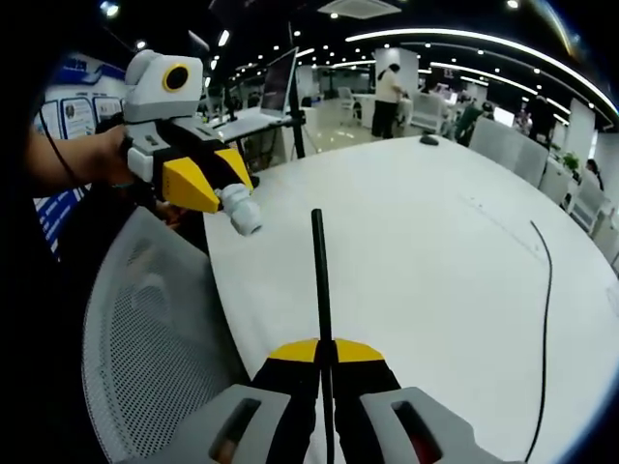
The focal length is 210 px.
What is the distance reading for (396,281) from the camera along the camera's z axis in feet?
0.927

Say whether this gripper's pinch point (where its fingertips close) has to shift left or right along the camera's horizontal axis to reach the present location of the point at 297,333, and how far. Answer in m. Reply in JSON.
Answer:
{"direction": "left", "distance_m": 0.031}

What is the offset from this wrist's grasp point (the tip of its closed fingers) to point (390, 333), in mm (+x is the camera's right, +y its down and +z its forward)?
(86, 55, 101)

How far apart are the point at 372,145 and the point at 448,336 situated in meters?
0.742

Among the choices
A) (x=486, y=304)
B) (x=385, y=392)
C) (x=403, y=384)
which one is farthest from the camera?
(x=486, y=304)

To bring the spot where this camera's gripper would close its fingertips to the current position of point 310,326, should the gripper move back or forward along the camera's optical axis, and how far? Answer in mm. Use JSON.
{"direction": "forward", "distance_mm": 119}

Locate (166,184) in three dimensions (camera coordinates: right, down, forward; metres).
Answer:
(-0.100, -0.037, 0.104)

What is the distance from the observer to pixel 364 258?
12.66 inches

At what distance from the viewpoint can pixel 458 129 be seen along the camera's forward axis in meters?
1.901

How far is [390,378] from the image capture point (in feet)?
0.199

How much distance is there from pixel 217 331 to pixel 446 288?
34.4 cm

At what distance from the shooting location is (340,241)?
0.354 metres

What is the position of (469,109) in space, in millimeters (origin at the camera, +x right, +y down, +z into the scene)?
(1873, -1620, 1614)

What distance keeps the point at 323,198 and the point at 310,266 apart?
0.650ft

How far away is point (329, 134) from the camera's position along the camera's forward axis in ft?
11.777

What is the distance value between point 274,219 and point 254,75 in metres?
5.848

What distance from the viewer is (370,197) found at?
0.451 metres

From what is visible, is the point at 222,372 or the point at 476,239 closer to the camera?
the point at 222,372

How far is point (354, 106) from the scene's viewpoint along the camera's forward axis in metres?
3.788

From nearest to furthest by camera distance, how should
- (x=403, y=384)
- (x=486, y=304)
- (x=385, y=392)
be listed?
(x=385, y=392), (x=403, y=384), (x=486, y=304)

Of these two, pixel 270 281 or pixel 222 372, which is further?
pixel 270 281

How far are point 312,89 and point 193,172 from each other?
596.3 centimetres

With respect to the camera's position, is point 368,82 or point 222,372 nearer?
point 222,372

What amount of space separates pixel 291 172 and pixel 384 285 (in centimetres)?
44.0

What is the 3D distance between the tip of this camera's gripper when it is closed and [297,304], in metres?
0.150

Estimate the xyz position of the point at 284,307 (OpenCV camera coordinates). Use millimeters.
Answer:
(-46, 93, 267)

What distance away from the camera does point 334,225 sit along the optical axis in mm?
386
